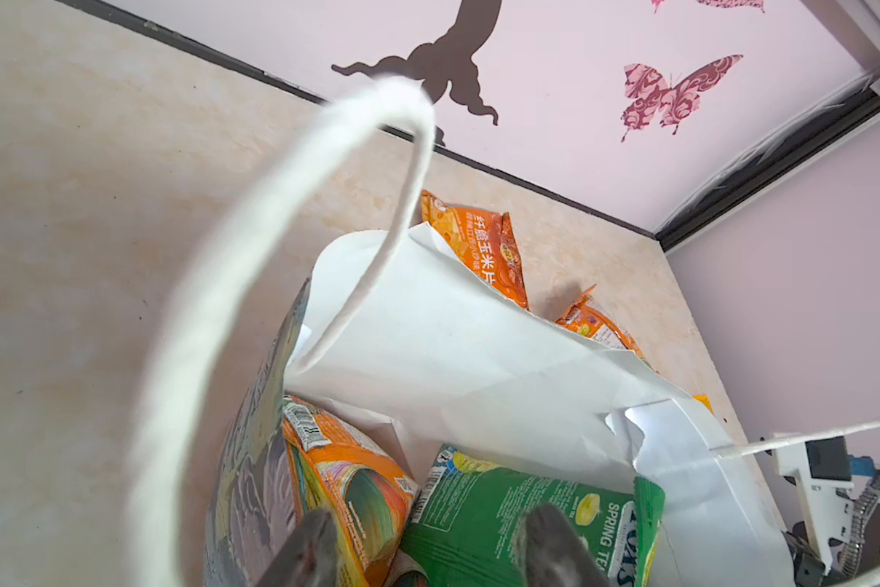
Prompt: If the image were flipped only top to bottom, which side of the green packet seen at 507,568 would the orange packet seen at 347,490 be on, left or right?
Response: Left.

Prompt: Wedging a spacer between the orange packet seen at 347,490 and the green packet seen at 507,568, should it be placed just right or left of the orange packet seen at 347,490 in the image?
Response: Right.

